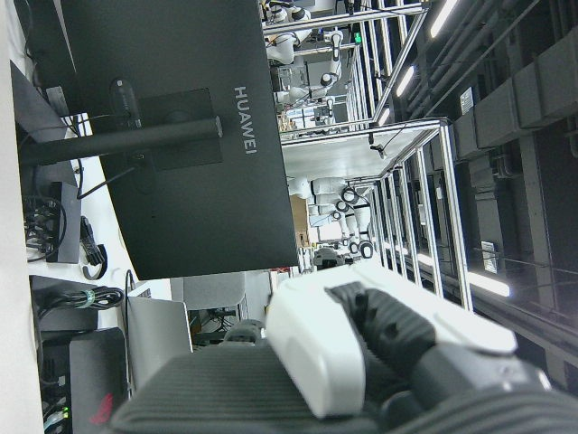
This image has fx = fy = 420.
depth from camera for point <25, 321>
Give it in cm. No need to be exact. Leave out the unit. 52
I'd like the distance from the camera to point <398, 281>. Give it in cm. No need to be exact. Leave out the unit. 11
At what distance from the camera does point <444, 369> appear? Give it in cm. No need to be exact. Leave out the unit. 8
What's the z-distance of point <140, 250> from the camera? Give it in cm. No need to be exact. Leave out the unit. 77
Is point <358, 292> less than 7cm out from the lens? no
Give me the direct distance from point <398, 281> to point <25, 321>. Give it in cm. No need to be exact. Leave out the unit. 55
